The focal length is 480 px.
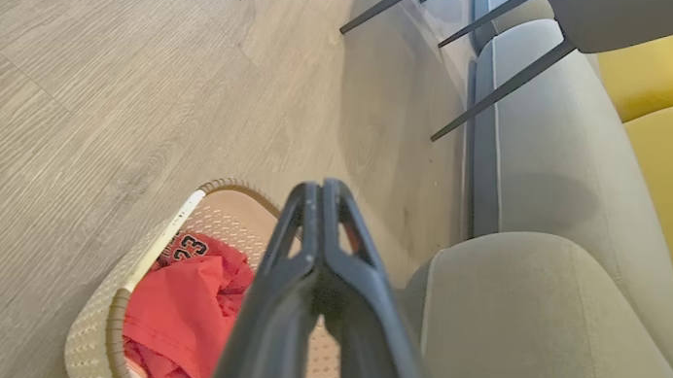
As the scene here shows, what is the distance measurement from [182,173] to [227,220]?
135 mm

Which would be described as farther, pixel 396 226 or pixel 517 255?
pixel 396 226

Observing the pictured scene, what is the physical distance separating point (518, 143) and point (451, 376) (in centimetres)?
80.7

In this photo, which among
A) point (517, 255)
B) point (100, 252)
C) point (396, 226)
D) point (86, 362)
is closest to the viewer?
point (86, 362)

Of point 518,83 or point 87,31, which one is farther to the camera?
point 518,83

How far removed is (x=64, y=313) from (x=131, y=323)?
2.82 inches

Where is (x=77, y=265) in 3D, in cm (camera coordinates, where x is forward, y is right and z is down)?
(48.6, -26.3, 7.7)

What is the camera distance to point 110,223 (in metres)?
0.526

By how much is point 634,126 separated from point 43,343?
215.8 centimetres

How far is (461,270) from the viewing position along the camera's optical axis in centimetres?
75.6

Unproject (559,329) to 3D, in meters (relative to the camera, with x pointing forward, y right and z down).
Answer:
(0.623, 0.283, 0.178)

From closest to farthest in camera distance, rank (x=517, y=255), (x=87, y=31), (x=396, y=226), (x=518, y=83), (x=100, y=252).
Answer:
1. (x=100, y=252)
2. (x=87, y=31)
3. (x=517, y=255)
4. (x=396, y=226)
5. (x=518, y=83)

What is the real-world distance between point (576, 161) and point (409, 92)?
0.437m

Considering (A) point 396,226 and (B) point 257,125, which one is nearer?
(B) point 257,125

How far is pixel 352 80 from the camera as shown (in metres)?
1.038

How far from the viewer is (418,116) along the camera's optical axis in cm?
123.9

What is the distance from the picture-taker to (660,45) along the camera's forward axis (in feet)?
6.799

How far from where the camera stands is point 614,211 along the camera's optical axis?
103.0 centimetres

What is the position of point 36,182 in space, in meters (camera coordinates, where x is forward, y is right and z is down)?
(0.477, -0.306, -0.007)

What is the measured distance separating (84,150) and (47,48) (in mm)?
130

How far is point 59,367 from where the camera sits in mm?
450

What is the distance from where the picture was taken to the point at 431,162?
1.200 metres

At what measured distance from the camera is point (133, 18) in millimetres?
635
